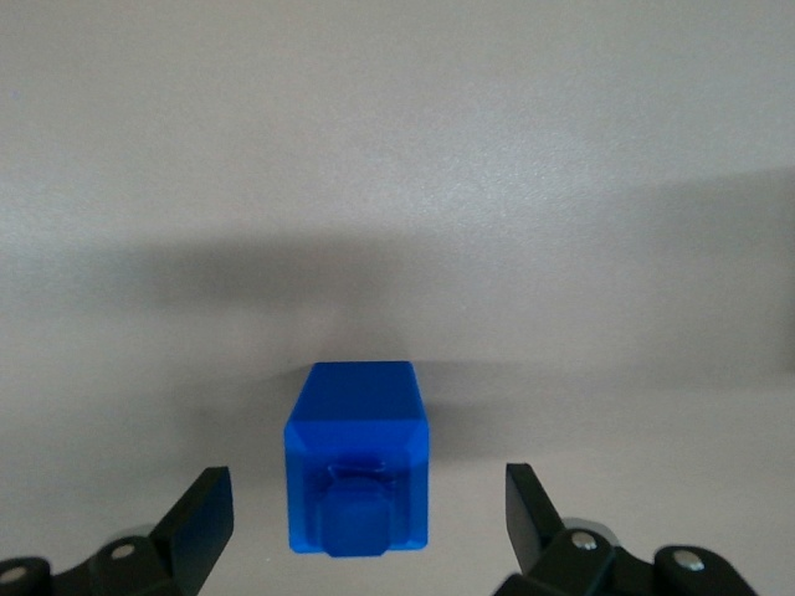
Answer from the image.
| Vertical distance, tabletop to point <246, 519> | 0.0 centimeters |
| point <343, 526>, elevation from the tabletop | 8.6 centimeters |
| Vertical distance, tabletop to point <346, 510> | 8.6 centimeters |
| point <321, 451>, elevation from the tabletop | 7.1 centimeters |
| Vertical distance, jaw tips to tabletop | 6.6 centimeters |
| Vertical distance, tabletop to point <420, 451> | 7.0 centimeters |
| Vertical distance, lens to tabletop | 21.2 centimeters |
